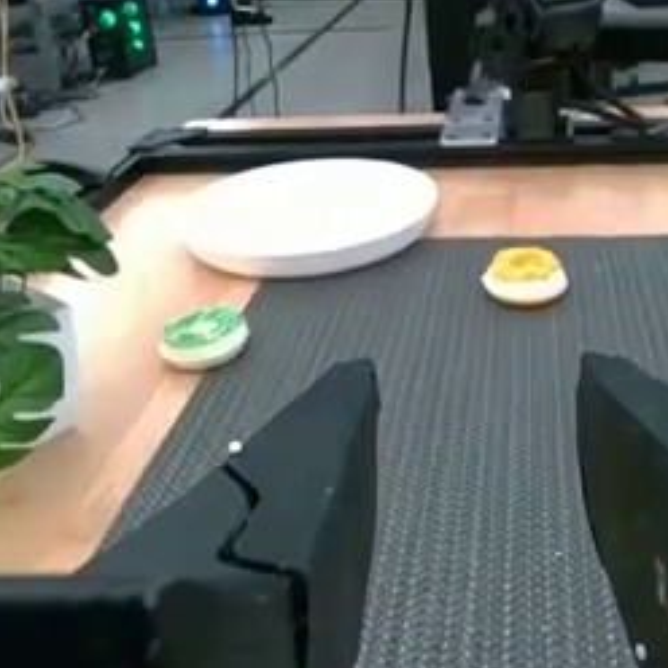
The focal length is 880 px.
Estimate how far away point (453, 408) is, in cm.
43.4
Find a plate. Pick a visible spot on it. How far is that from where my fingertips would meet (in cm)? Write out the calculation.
Where the fingertips would meet: pixel (467, 380), depth ≈ 11.0 cm
Plate: pixel (300, 219), depth ≈ 65.9 cm
Ahead = object depth - fingertip depth = 65.9 - 11.0 = 54.9 cm
Right of the fingertips ≈ -7.5 cm
Down from the fingertips ≈ -2.5 cm
Straight-line distance = sqrt(ahead^2 + right^2 + down^2) = sqrt(54.9^2 + (-7.5)^2 + (-2.5)^2) = 55.5 cm
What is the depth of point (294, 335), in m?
0.513
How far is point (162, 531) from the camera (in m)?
0.063
